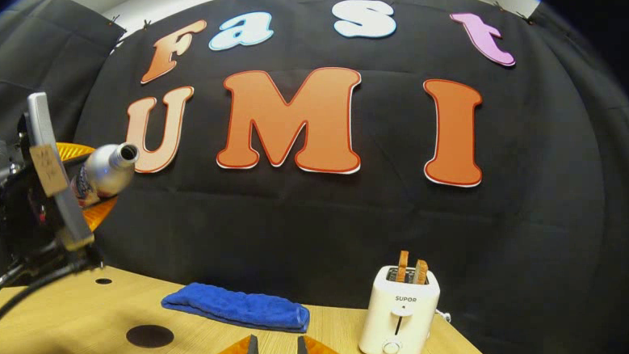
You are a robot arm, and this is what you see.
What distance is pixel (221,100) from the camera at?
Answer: 729mm
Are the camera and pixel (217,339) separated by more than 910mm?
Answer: no
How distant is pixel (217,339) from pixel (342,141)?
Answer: 582mm
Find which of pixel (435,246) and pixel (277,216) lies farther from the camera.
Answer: pixel (277,216)
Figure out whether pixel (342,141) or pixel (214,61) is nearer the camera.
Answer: pixel (342,141)
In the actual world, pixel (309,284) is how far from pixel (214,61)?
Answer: 873mm
